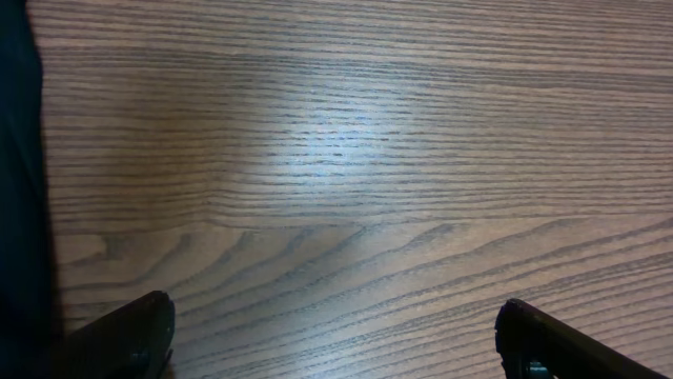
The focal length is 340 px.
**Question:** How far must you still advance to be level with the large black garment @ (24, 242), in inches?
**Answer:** Looks like 2.1 in.

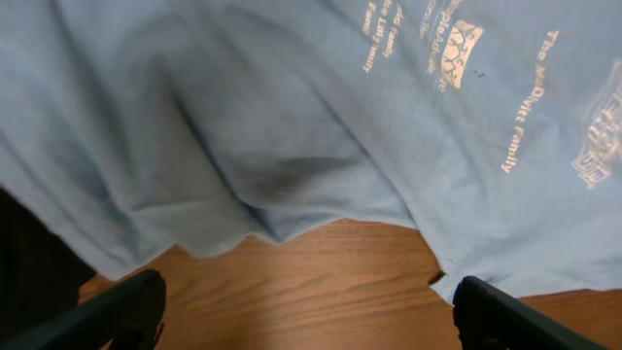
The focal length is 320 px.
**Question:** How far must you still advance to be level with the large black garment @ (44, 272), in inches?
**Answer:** Looks like 4.1 in.

